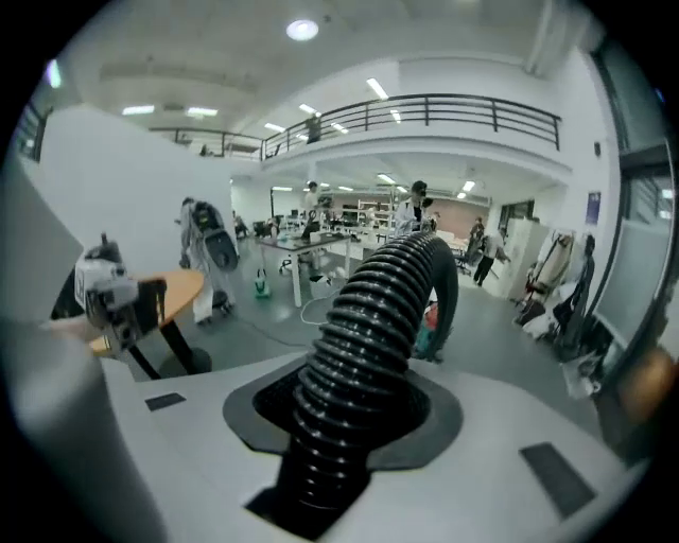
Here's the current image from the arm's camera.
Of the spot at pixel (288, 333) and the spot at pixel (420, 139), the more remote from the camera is the spot at pixel (420, 139).
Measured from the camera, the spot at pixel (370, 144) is 2.80 m away.
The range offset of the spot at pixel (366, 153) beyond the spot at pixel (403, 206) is 0.95 m.
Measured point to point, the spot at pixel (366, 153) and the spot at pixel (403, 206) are 1.96 m apart.
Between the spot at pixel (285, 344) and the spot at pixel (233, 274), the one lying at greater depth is the spot at pixel (233, 274).
